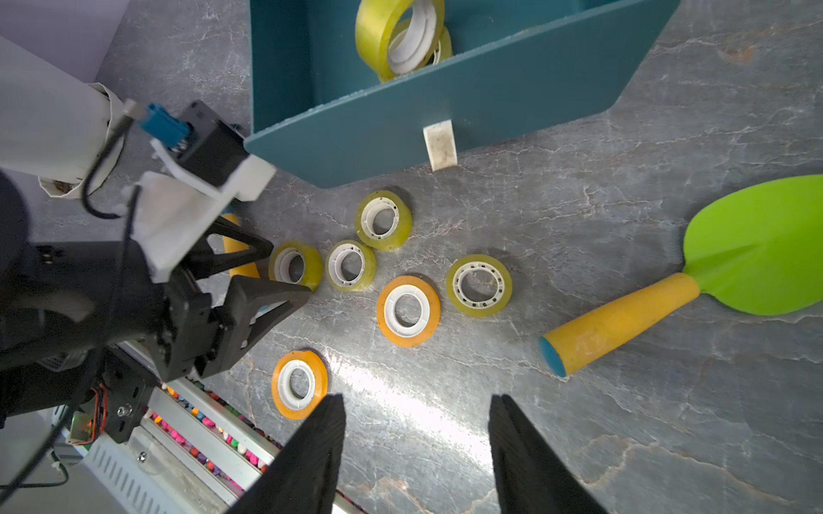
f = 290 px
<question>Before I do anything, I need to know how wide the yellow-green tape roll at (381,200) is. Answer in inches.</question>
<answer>2.0</answer>
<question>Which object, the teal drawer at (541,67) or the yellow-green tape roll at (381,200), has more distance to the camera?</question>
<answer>yellow-green tape roll</answer>
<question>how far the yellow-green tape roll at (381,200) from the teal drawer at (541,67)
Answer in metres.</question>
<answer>0.160</answer>
